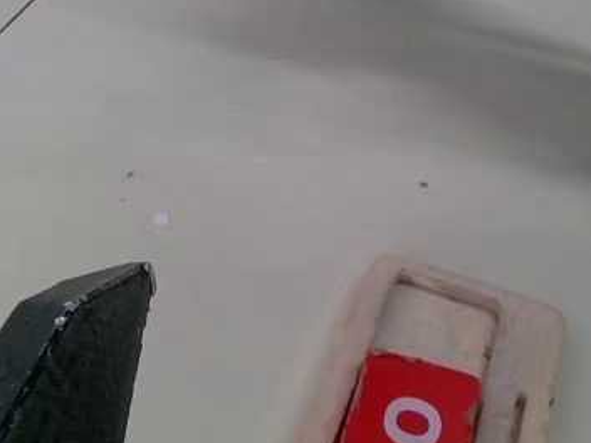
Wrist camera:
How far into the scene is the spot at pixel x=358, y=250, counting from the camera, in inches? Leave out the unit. 8.3
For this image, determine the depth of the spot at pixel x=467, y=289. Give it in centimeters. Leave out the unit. 19.6
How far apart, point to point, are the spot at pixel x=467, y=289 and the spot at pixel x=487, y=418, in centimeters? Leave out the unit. 4.1
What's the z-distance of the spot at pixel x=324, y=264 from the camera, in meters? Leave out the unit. 0.209
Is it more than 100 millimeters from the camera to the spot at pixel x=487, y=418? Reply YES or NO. YES.
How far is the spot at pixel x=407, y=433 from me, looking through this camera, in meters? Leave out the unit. 0.161
